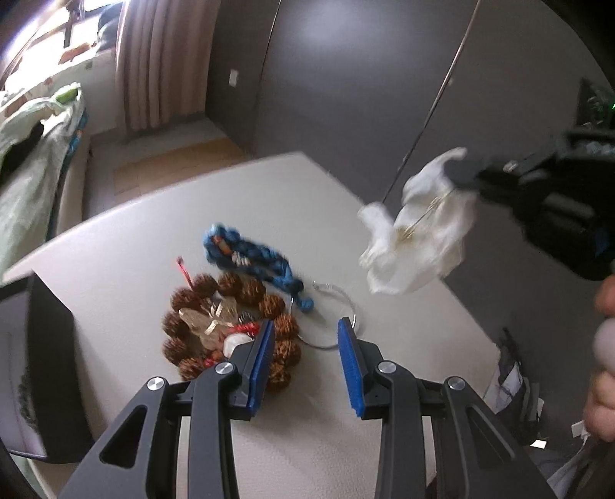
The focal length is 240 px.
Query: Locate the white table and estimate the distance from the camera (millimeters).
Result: x=146, y=238, 166 millimetres
